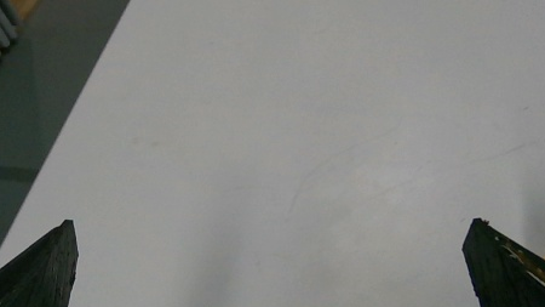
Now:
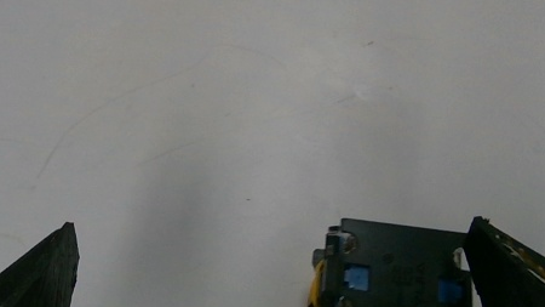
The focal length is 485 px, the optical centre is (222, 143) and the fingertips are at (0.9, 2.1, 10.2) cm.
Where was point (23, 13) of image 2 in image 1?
[247, 99]
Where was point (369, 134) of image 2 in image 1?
[544, 170]
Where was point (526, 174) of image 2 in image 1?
out of view
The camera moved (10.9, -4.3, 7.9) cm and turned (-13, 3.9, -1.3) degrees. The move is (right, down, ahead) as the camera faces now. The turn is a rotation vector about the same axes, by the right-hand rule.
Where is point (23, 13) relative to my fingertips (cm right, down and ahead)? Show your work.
In image 1: (247, 99)
Lens distortion: small
Without the rotation = (247, 99) rotated by (13, -3.9, 1.3) degrees = (217, -16)
Disparity in x = 217 - 23 = 194 px
Pixels from centre = 217 - 222 = -5 px
Depth = (focal length * move right - pixels from centre * move ahead) / disparity = (485 * 10.9 - (-5) * 7.9) / 194 = (5286.5 - (-39.5)) / 194 = 5326 / 194 = 27.5 cm
Right of the camera = (x - centre x) * depth / focal length = (23 - 222) * 27.5 / 485 = -11.3 cm
Down from the camera = (y - centre y) * depth / focal length = (13 - 143) * 27.5 / 485 = -7.4 cm
From the fingertips = (right, down, depth) - fingertips = (-11.3, -7.4, 27.5) - (0.9, 2.1, 10.2) = (-12.2, -9.5, 17.3) cm
If I closed now, would that point be between the fingertips? no
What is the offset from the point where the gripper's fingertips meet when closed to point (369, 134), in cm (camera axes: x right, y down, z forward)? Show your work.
In image 1: (544, 170)
Lens distortion: small
Without the rotation = (544, 170) rotated by (13, -3.9, 1.3) degrees = (502, 67)
Disparity in x = 502 - 369 = 133 px
Pixels from centre = 502 - 222 = 280 px
Depth = (focal length * move right - pixels from centre * move ahead) / disparity = (485 * 10.9 - 280 * 7.9) / 133 = (5286.5 - 2212) / 133 = 3074.5 / 133 = 23.1 cm
Right of the camera = (x - centre x) * depth / focal length = (369 - 222) * 23.1 / 485 = 7.0 cm
Down from the camera = (y - centre y) * depth / focal length = (134 - 143) * 23.1 / 485 = -0.4 cm
From the fingertips = (right, down, depth) - fingertips = (7.0, -0.4, 23.1) - (0.9, 2.1, 10.2) = (6.1, -2.5, 12.9) cm
If I closed now, would that point be between the fingertips? no
